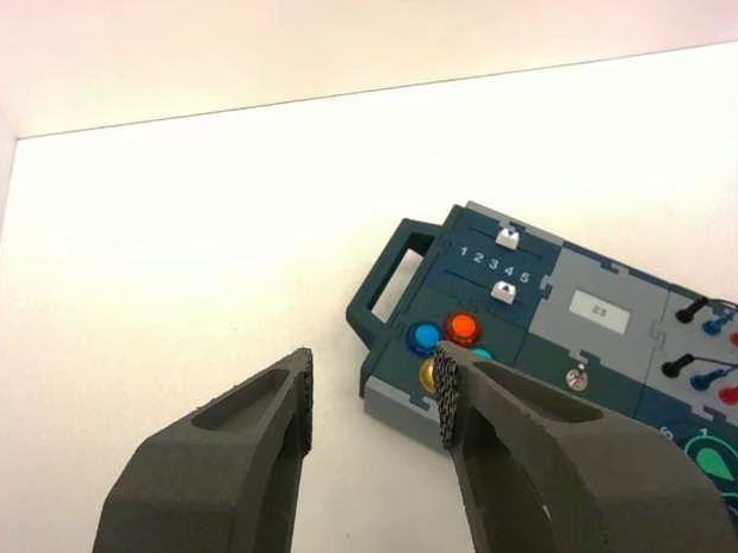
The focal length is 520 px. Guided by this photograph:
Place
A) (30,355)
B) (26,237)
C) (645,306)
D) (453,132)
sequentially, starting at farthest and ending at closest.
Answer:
(453,132)
(26,237)
(30,355)
(645,306)

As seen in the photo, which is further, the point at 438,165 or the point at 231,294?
the point at 438,165

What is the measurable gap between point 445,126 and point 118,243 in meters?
0.44

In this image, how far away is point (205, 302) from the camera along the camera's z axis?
55.6cm

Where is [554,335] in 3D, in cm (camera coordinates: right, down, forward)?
(16.0, 5.1, 45.4)

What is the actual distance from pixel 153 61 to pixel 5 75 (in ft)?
0.58

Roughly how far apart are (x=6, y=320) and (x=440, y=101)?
60.3 cm

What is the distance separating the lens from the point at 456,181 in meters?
0.65

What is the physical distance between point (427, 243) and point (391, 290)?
0.08 meters

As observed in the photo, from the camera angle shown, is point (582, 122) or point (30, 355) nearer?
point (30, 355)

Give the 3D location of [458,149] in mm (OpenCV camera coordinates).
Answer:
(115, -165, 678)

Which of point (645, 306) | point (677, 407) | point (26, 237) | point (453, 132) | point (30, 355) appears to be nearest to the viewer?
point (677, 407)

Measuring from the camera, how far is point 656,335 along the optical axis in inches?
18.01

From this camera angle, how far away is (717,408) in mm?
424

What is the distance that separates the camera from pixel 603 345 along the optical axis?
45.2 centimetres

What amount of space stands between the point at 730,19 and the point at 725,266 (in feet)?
1.36

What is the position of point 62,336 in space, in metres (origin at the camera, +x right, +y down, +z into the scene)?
(-0.326, 0.064, 0.531)

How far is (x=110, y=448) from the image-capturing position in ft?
1.55

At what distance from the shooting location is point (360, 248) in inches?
23.51

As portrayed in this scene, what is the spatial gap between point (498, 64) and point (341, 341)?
47.6 centimetres

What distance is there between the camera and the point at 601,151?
68.1 centimetres

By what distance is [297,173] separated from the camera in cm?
65.3

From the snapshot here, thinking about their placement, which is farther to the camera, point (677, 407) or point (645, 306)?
point (645, 306)
